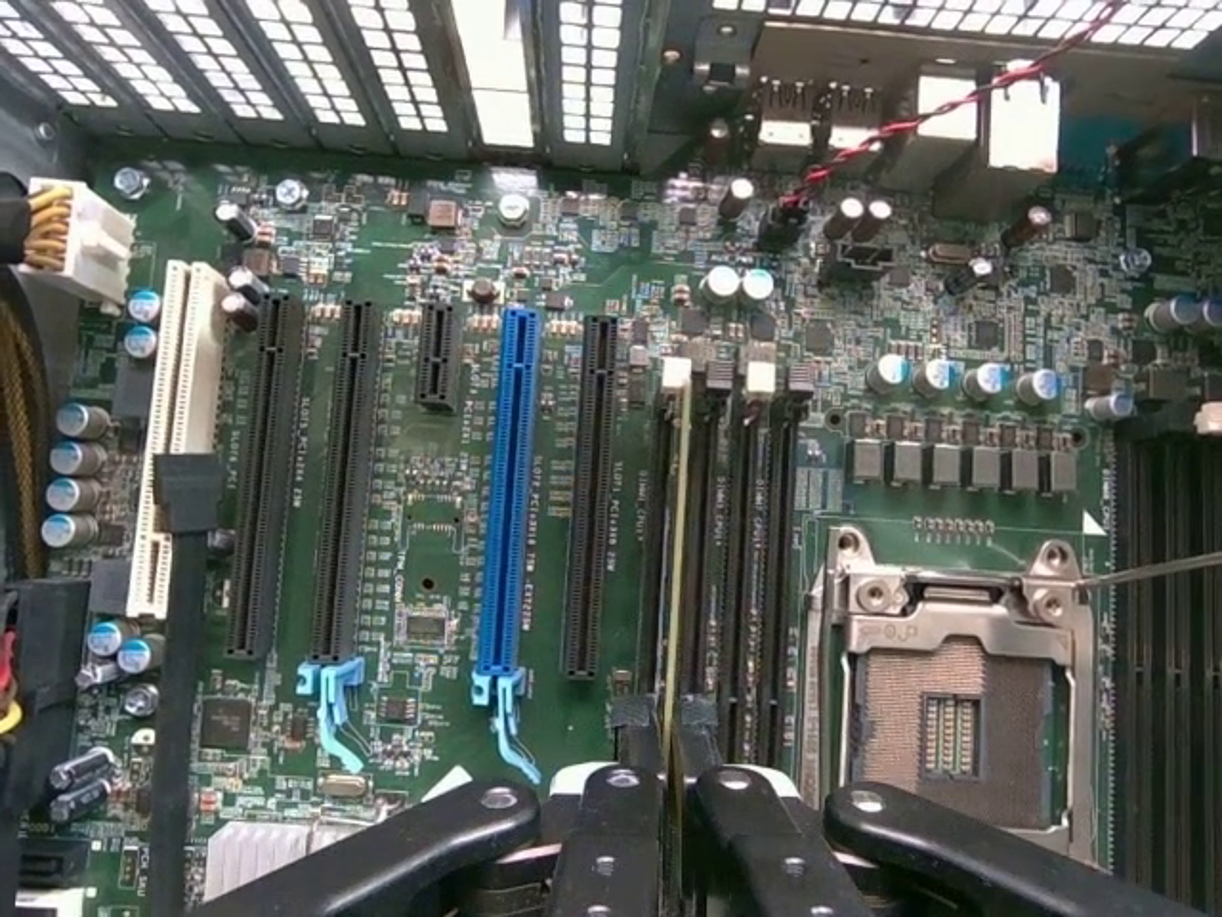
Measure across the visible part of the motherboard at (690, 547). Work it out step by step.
Physical span ≈ 27.2 cm
Edge pixels: (44, 531), (1110, 559)
Apparent span = √((1110 − 44)² + (559 − 531)²) = 1066 px
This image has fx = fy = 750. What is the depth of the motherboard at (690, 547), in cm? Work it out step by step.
Distance = focal length × physical span ÷ apparent span = 750 × 27.2 ÷ 1066 = 19.1 cm
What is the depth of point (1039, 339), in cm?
20.3
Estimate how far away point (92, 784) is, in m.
0.181
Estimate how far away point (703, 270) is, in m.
0.201
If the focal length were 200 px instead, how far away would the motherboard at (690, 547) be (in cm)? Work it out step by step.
Distance = focal length × physical span ÷ apparent span = 200 × 27.2 ÷ 1066 = 5.1 cm
